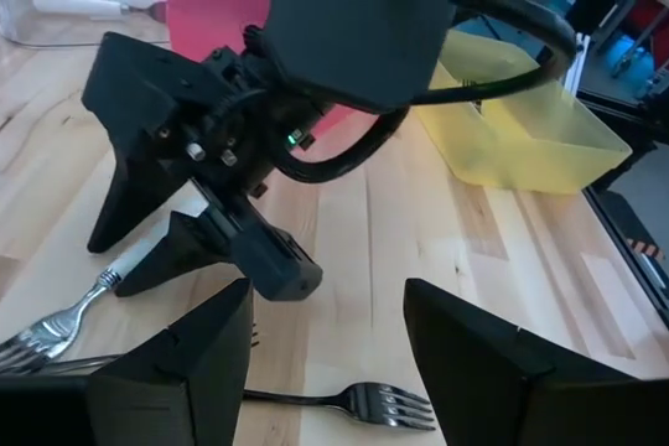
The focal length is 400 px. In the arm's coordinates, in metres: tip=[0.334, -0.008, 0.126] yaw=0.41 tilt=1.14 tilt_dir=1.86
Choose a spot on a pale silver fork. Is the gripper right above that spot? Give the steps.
Pale silver fork: at (45, 340)
Going straight down, the gripper lands at: (247, 441)
Error right in the image ≈ -0.110 m
Error up in the image ≈ 0.039 m
Image right, in the arm's axes = (cos(yaw), sin(yaw)) = (cos(0.41), sin(0.41)) = (0.917, 0.399)
Image up, in the arm's axes = (-sin(yaw), cos(yaw)) = (-0.399, 0.917)
Move = error right × image right + error up × image up = -0.110 × (0.917, 0.399) + 0.039 × (-0.399, 0.917) = (-0.116, -0.008) m
Target = tip + move = (0.334, -0.008) + (-0.116, -0.008) = (0.218, -0.016) m
Length of the move = √((-0.116)² + (-0.008)²) = 0.116 m
Lined up (within 0.02 m)? 0.116 ≥ 0.02, so no
